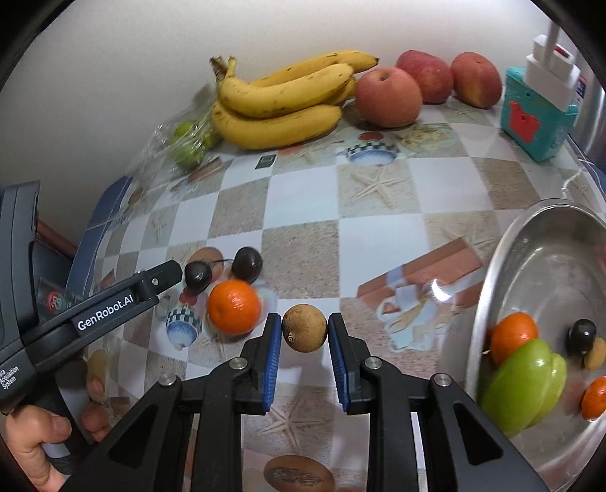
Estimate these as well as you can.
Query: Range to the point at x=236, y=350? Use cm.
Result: 16.7cm
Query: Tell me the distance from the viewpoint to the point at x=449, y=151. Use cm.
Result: 17.2cm
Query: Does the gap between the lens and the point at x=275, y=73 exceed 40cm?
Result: no
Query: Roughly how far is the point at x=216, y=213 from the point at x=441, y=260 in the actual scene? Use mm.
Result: 215mm
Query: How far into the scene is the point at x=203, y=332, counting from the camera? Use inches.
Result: 7.2in
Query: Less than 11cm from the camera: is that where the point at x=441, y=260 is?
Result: no
